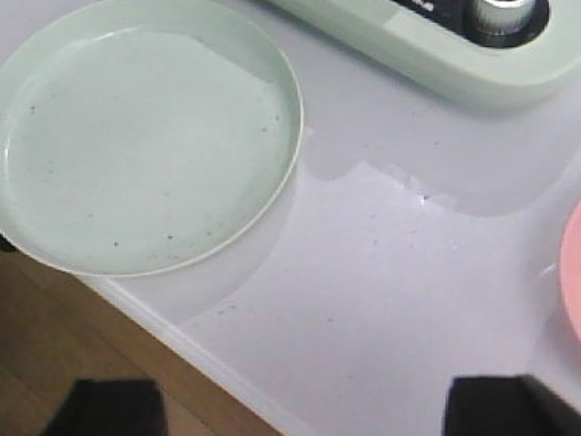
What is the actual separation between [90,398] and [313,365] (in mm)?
277

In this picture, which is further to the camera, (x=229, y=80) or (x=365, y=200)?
(x=229, y=80)

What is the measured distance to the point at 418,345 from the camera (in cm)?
37.3

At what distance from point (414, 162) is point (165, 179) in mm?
139

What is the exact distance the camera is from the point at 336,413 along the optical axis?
36.0 cm

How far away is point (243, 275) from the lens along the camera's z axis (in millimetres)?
393

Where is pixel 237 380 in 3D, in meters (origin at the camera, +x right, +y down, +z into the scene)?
(-0.026, 0.080, 0.370)

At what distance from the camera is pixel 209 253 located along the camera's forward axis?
1.247ft

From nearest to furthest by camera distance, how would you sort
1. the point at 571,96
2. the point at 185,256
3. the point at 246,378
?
the point at 246,378
the point at 185,256
the point at 571,96

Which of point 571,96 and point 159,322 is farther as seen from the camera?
point 571,96

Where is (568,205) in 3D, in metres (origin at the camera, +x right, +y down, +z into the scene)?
(0.148, -0.007, 0.402)

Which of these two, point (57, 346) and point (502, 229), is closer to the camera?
point (502, 229)

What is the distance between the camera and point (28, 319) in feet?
4.053

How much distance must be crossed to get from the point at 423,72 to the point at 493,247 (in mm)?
99

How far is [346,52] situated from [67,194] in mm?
183

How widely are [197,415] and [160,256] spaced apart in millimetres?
800

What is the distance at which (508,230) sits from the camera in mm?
397

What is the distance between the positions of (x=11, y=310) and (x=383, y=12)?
1028mm

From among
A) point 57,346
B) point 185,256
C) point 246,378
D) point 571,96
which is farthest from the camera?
point 57,346

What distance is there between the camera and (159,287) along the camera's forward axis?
0.393 m

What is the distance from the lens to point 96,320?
1.226 metres

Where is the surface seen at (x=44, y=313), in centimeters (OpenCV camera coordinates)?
(-40.5, 15.7, 123.8)

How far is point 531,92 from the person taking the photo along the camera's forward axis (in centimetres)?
37.3
